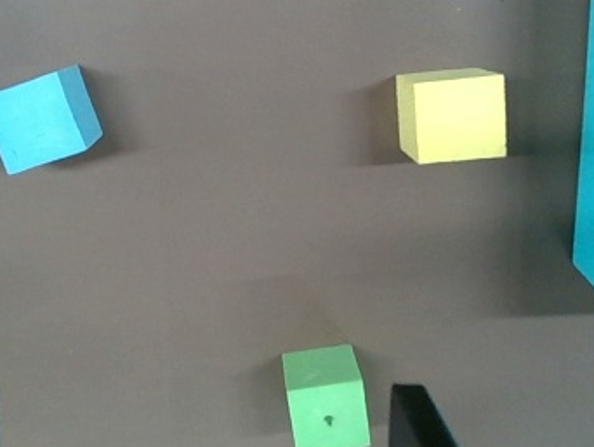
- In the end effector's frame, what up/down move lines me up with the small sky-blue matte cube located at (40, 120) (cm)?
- 4.7 cm up
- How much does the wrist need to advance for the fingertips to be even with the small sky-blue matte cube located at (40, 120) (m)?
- 0.319 m
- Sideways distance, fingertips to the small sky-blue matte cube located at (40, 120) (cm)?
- 12.9 cm to the left
